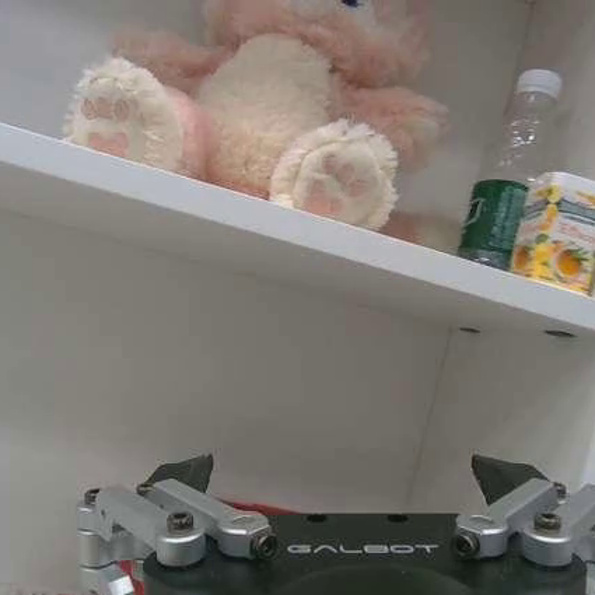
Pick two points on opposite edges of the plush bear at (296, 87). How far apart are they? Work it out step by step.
Real span ≈ 24.4 cm
Edges: (120, 38), (442, 128)
Span in pixels = √((442 − 120)² + (128 − 38)²) = 334 px
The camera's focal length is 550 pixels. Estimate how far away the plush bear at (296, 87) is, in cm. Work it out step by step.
Depth = focal length × real span / span in pixels = 550 × 24.4 / 334 = 40.2 cm
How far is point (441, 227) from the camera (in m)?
0.48
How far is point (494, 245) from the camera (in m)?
0.40
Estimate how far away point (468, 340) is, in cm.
50.5
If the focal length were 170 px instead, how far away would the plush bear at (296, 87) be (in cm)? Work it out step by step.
Depth = focal length × real span / span in pixels = 170 × 24.4 / 334 = 12.4 cm
